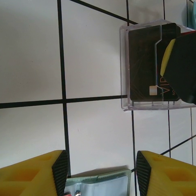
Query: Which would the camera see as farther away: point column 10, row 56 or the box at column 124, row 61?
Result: box at column 124, row 61
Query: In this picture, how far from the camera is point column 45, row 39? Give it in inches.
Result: 5.6
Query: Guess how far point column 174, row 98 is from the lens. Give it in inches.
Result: 6.7
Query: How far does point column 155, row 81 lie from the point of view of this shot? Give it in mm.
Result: 179
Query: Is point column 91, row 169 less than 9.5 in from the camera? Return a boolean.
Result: True
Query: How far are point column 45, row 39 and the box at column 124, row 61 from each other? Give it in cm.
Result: 10.3
